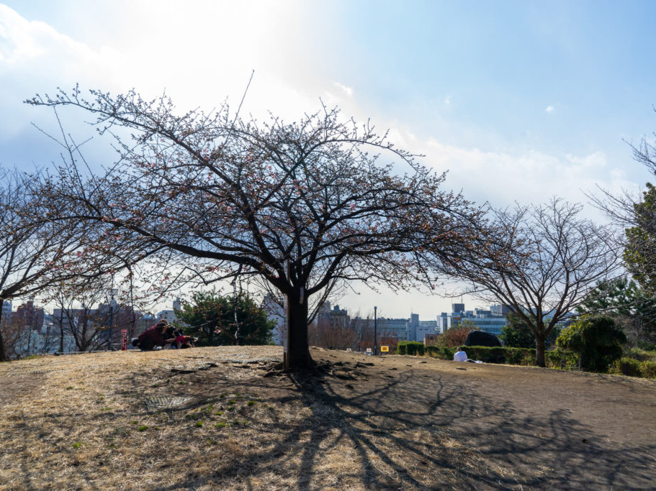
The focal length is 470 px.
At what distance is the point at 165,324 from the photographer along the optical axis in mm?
15814

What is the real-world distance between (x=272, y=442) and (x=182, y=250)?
12.4 feet

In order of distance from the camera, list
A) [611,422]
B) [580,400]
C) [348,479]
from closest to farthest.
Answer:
[348,479], [611,422], [580,400]

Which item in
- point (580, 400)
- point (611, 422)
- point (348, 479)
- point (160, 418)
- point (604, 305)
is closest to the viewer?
point (348, 479)

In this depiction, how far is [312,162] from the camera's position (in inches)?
320

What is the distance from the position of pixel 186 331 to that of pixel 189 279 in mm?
13859

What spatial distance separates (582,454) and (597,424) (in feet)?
5.76

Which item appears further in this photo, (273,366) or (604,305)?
(604,305)

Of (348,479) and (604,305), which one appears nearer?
(348,479)

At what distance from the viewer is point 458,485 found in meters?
4.50

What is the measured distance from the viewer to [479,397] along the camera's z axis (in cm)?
847

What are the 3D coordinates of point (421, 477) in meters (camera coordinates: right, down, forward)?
(0.92, 2.29, 4.59)

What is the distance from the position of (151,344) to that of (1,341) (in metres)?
4.49

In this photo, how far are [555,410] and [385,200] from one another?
4.59m

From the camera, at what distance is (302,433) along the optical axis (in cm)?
577

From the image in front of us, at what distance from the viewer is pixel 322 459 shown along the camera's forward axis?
4.95 m

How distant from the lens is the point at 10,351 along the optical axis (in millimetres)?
29610

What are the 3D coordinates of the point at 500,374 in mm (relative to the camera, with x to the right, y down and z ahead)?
(4167, 3124, 11201)

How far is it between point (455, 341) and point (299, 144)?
101 ft

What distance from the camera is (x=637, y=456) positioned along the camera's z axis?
562cm

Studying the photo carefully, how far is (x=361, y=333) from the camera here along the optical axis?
47781 millimetres

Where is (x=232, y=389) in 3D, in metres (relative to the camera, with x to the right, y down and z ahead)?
(-1.49, 2.26, 7.30)

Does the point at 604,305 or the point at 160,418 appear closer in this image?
the point at 160,418
